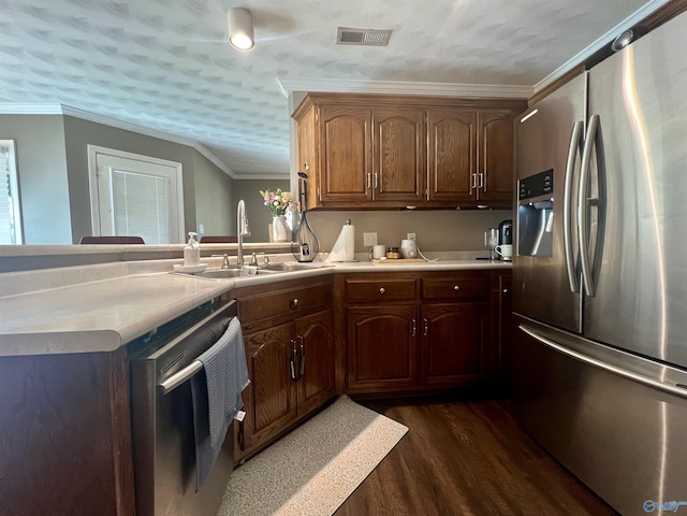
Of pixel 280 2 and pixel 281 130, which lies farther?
pixel 281 130

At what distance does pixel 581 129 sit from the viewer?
1.21m

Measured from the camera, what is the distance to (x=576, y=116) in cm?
124

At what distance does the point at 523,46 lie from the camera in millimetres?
1987

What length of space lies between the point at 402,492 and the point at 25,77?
393 centimetres

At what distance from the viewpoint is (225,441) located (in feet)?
3.88

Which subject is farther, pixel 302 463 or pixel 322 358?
pixel 322 358

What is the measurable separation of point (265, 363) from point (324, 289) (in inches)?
22.5

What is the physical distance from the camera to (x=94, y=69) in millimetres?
2336

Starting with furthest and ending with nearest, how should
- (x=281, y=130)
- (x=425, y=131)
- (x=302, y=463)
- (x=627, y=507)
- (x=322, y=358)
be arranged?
(x=281, y=130), (x=425, y=131), (x=322, y=358), (x=302, y=463), (x=627, y=507)

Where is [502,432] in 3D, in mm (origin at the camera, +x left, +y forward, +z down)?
(-878, 1672, 960)

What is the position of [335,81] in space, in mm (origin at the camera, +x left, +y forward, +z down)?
(63, 2359, -1372)

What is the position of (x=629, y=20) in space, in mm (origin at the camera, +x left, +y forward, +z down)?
(-1639, 1740, -1356)

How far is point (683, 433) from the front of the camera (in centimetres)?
93

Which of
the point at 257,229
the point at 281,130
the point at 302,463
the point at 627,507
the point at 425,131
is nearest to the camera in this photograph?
the point at 627,507

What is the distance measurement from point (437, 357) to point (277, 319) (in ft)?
3.64

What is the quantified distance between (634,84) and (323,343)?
5.80 ft

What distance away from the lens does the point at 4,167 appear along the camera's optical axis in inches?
119

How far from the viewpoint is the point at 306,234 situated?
2531 mm

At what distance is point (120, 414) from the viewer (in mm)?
590

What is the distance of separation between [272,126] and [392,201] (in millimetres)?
2127

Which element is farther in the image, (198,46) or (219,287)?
(198,46)

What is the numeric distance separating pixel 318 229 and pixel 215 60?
1427mm
